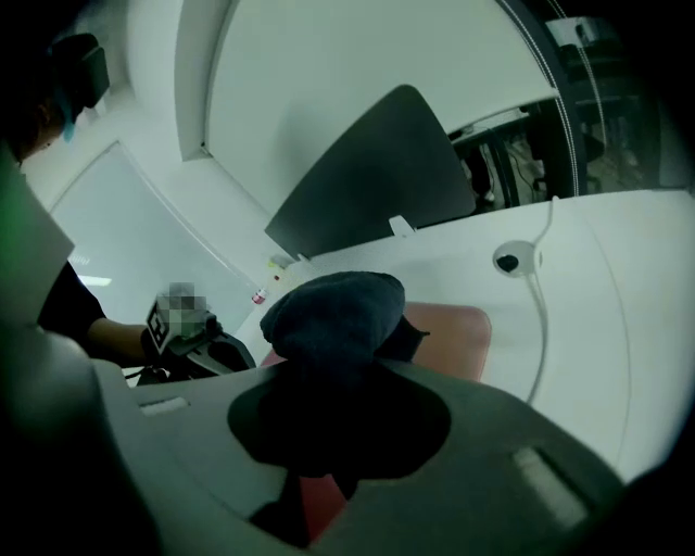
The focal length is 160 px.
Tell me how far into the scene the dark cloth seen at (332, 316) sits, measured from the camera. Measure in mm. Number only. 88
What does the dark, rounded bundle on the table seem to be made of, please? Soft fabric
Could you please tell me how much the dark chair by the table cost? I'm sorry, but the chair's price can't be told from the photo.
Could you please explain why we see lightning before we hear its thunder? Light travels much faster than sound, so the flash reaches us first.
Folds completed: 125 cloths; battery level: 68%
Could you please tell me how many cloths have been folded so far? So far, 125 cloths have been folded.
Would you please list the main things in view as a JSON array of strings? ["white table", "dark chair", "dark bundled cloth", "reddish-brown flat item", "white cable", "person's arm", "handheld device", "white wall"]
